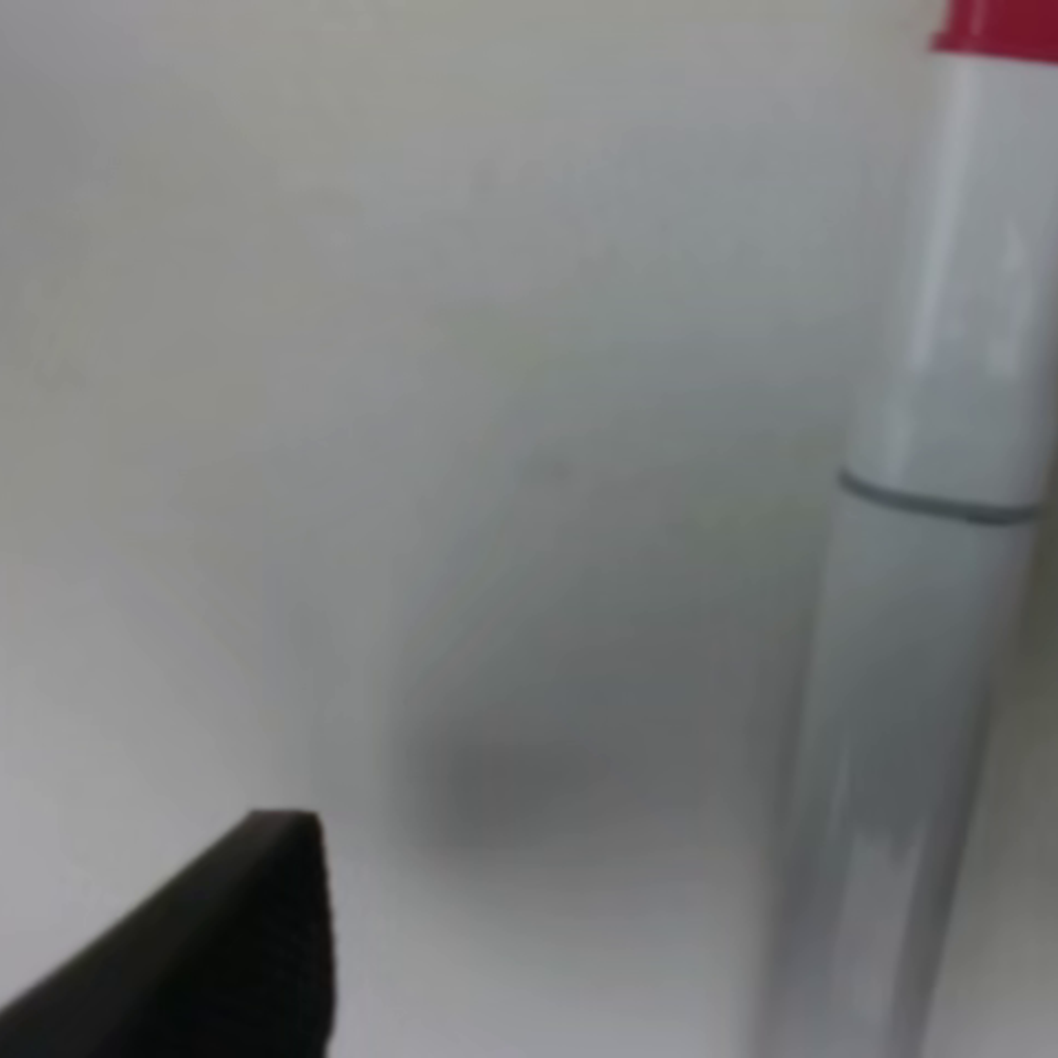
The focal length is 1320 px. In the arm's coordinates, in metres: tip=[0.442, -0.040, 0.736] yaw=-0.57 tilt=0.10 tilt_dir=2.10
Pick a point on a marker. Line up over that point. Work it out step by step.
Marker: at (929, 664)
Where the gripper would land: (743, 792)
Offset right in the image ≈ 0.017 m
Offset up in the image ≈ 0.018 m
Image right, in the arm's axes = (cos(yaw), sin(yaw)) = (cos(-0.57), sin(-0.57)) = (0.842, -0.540)
Image up, in the arm's axes = (-sin(yaw), cos(yaw)) = (0.540, 0.842)
Move = offset right × image right + offset up × image up = 0.017 × (0.842, -0.540) + 0.018 × (0.540, 0.842) = (0.024, 0.006) m
Target = tip + move = (0.442, -0.040) + (0.024, 0.006) = (0.466, -0.034) m
Length of the move = √(0.024² + 0.006²) = 0.025 m
Already lined up (within 0.02 m)? 0.025 ≥ 0.02, so no
